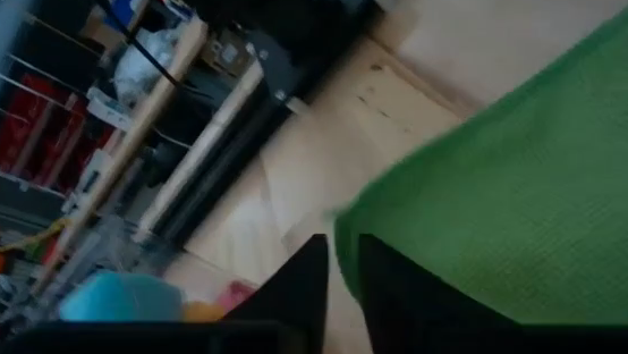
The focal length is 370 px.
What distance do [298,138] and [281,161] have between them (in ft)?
0.077

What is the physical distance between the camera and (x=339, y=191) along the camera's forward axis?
9.13 inches

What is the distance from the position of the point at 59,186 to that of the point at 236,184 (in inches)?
116.57

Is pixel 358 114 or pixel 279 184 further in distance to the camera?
pixel 279 184

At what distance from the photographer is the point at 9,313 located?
6.023 feet

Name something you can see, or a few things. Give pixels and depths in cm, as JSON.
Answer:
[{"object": "folded green microfiber towel", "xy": [563, 211], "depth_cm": 12.6}]

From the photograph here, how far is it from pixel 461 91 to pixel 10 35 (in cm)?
326.2

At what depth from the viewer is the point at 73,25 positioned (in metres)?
2.545

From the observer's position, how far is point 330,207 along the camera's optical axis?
0.230 meters

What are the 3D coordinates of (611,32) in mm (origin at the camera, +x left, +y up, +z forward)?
(-117, 57, 144)

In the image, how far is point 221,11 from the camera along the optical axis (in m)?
0.276

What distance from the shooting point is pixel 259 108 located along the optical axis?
0.336 m

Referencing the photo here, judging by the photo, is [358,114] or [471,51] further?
[358,114]

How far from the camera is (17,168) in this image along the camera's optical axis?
8.797 ft

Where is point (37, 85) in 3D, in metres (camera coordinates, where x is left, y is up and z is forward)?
(1.954, 0.645, 2.612)

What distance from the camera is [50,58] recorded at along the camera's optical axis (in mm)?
2558

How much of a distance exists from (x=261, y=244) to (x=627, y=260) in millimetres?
215
